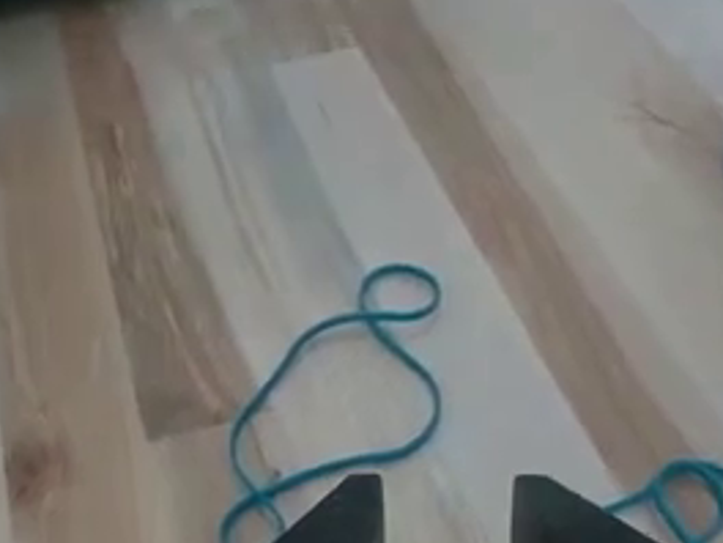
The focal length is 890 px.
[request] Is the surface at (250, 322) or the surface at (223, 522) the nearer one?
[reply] The surface at (223, 522).
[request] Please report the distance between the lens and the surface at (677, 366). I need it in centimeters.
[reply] 29 cm.
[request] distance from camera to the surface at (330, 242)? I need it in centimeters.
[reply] 33 cm.
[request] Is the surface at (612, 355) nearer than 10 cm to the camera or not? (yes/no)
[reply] No.
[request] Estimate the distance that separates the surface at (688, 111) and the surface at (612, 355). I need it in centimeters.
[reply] 14 cm.
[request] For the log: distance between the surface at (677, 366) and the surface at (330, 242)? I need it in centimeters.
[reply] 13 cm.
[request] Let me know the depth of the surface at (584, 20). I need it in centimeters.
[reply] 43 cm.
